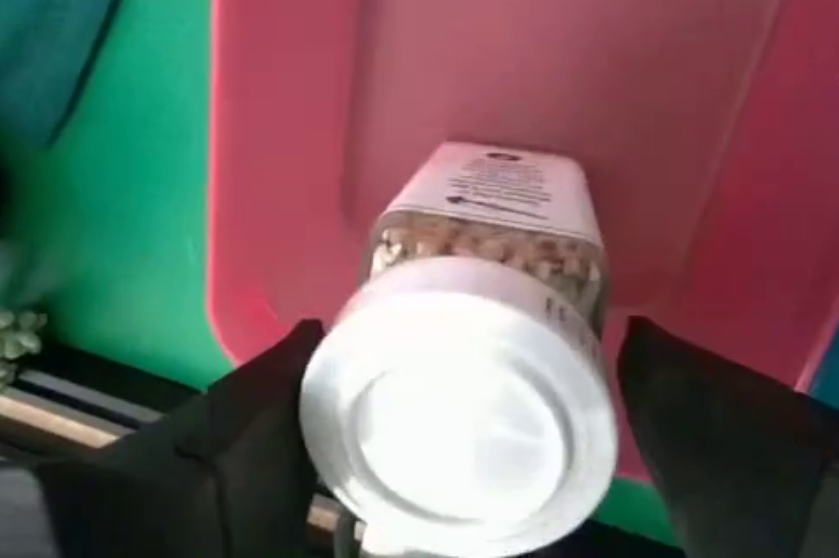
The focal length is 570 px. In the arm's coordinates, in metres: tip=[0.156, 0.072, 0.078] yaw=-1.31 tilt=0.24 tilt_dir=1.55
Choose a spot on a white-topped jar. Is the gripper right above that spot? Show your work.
White-topped jar: pixel (468, 394)
Going straight down, the gripper lands at: (474, 350)
Error right in the picture ≈ 0.004 m
Error up in the picture ≈ 0.009 m (measured parallel to the ground, though from here the point appears below the landing spot)
Picture right, in the arm's axes = (cos(yaw), sin(yaw)) = (cos(-1.31), sin(-1.31)) = (0.258, -0.966)
Picture up, in the arm's axes = (-sin(yaw), cos(yaw)) = (0.966, 0.258)
Move = error right × picture right + error up × picture up = 0.004 × (0.258, -0.966) + 0.009 × (0.966, 0.258) = (0.010, -0.002) m
New position = tip + move = (0.156, 0.072) + (0.010, -0.002) = (0.166, 0.070) m
Distance to move = √(0.010² + (-0.002)²) = 0.010 m
Lined up (within 0.02 m)? 0.010 < 0.02, so yes
